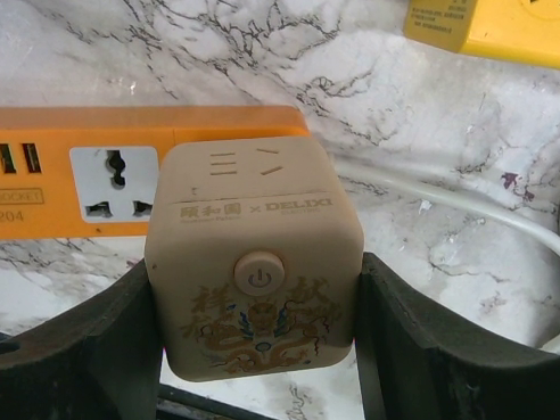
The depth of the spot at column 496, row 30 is 5.5 inches.
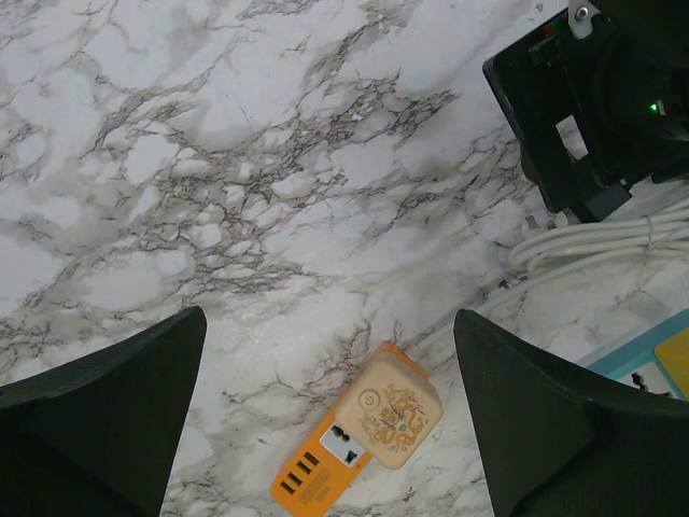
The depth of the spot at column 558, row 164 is 9.7 inches.
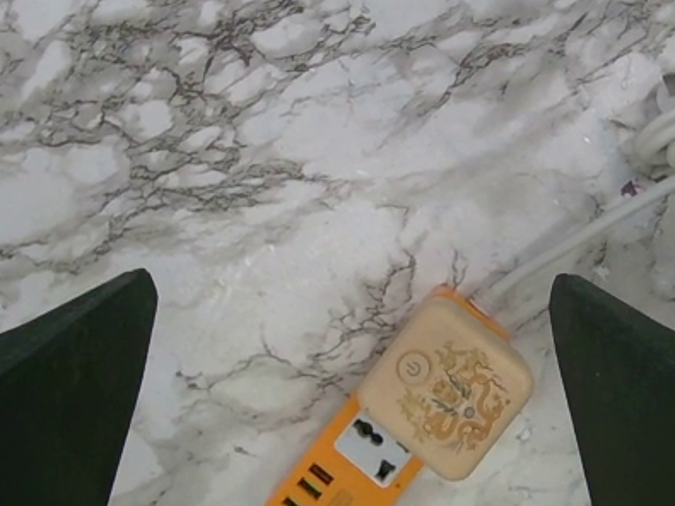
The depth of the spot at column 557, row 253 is 13.5 inches.
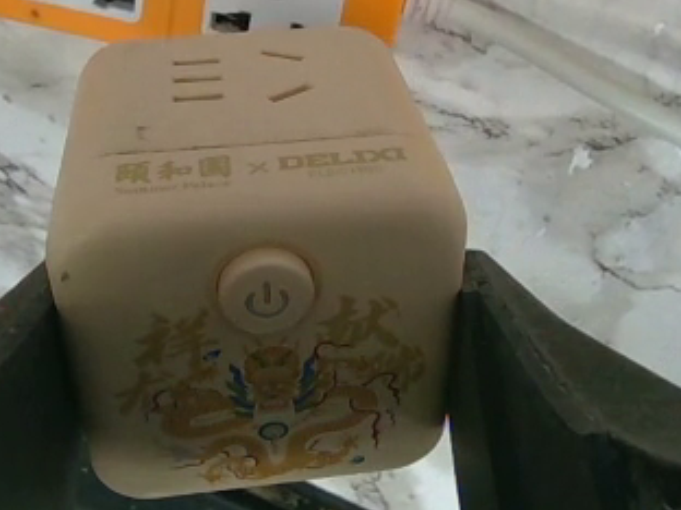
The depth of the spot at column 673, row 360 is 11.5 inches.
